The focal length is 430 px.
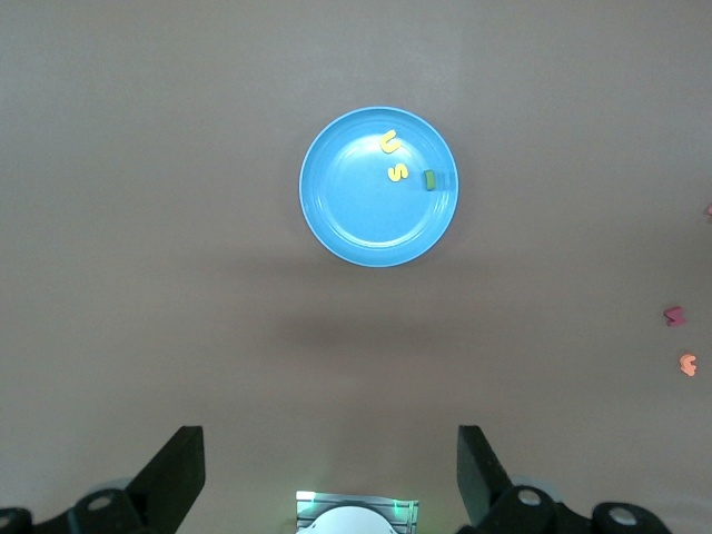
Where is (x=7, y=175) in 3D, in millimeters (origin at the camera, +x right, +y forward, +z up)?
(-462, 561, 127)

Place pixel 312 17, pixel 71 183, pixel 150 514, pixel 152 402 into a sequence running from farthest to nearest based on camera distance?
pixel 152 402, pixel 71 183, pixel 312 17, pixel 150 514

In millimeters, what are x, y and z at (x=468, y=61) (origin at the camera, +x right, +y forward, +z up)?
(132, 517, 254)

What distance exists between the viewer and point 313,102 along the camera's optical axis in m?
0.53

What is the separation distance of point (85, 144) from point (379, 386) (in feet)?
1.68

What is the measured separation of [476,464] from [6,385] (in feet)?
2.53

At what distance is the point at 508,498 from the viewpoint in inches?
4.14

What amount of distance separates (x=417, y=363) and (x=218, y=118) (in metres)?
0.42

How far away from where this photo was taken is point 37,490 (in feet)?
2.25

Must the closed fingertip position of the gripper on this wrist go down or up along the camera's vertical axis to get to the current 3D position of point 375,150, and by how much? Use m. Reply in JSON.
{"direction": "up", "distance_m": 0.214}

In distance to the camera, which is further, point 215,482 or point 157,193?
point 215,482

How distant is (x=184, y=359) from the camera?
623 millimetres

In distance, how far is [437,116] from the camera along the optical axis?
0.53 m

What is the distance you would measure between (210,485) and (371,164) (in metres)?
0.55

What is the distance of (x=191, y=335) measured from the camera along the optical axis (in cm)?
61.3

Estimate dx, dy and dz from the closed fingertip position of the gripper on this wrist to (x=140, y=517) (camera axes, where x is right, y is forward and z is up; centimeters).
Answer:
(-4.3, -5.9, 0.2)

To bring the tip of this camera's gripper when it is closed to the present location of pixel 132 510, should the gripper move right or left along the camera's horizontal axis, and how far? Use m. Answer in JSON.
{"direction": "left", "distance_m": 0.044}

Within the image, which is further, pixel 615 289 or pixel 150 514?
pixel 615 289

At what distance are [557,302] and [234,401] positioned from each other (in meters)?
0.48

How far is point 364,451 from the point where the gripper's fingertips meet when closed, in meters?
0.54

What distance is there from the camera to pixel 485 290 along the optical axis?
23.17 inches

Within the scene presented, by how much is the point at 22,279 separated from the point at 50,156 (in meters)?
0.18

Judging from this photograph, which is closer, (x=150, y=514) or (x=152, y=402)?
(x=150, y=514)

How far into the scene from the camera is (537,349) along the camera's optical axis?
609 millimetres

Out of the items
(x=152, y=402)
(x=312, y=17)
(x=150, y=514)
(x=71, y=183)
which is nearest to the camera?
(x=150, y=514)

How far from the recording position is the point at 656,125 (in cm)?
53.1

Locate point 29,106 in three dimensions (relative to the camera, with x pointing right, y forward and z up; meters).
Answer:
(-0.416, 0.539, 0.209)
